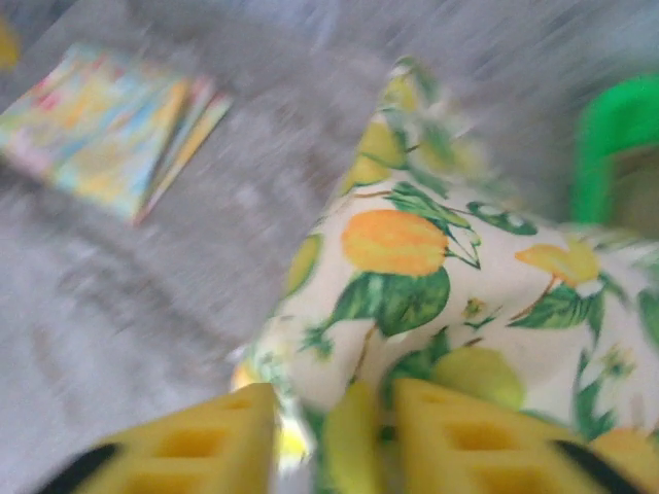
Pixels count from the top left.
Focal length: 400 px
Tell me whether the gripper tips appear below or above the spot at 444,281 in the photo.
Below.
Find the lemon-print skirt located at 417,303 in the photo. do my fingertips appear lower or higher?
Lower.
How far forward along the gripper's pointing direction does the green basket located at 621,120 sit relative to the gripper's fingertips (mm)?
318 mm.
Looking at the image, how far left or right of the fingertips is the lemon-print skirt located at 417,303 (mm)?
20 mm right.
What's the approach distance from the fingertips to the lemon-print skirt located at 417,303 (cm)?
1.2 cm.
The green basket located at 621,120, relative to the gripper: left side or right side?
Right.
